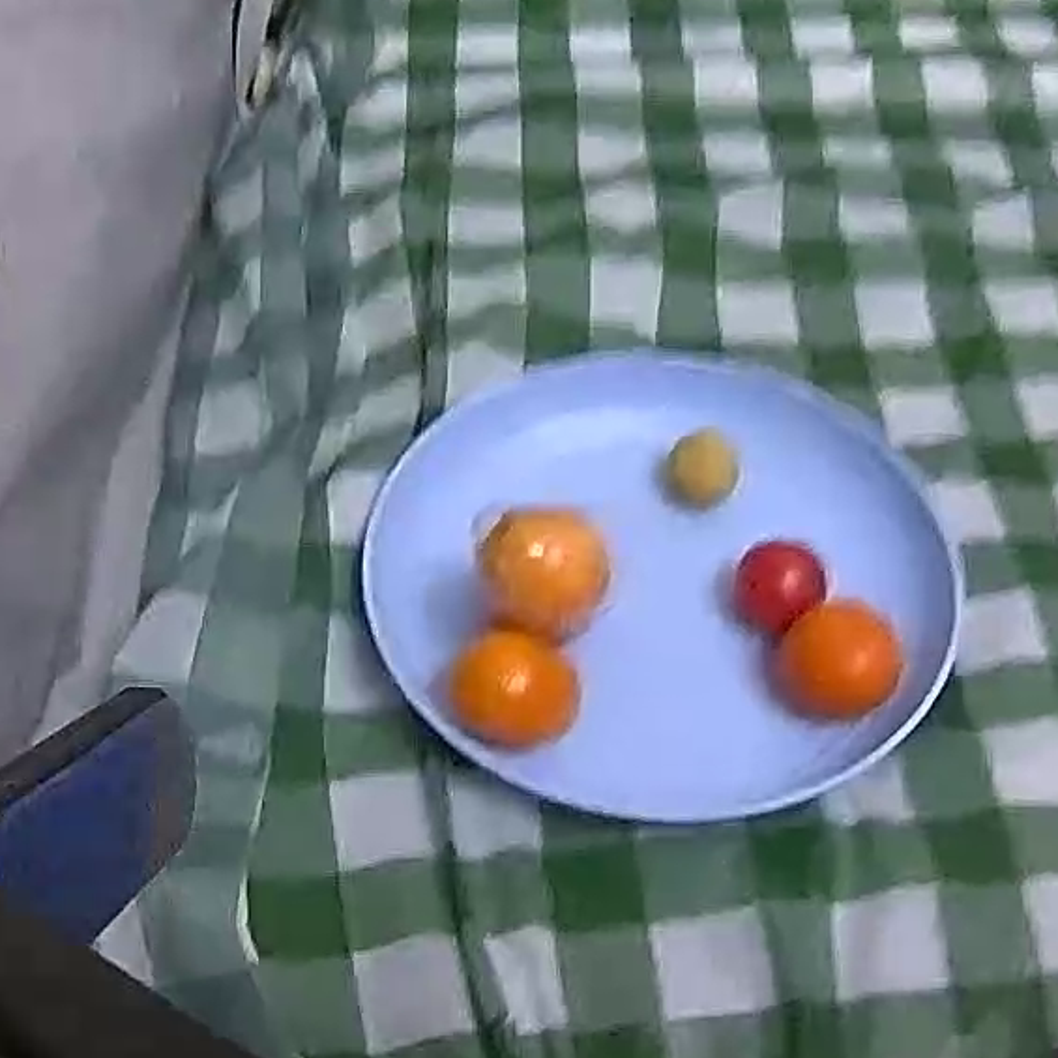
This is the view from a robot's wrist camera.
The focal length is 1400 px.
### Suppose the large orange at <540, 566> gets carried past the red tomato at <779, 581> to its far side. Would it go left or right across the image?
A: left
B: right
B

### Looking from the camera, should the label 'the small yellow-green fruit at <699, 469> is on the right of the large orange at <540, 566>' be rejected?
A: no
B: yes
A

### Which side, right or left, should the arm veer to avoid clipping the red tomato at <779, 581>?
A: left
B: right
A

### If a camera's view just spans the light blue plate at <676, 768>, would the large orange at <540, 566> at that same distance fit inside it too?
A: yes
B: no
A

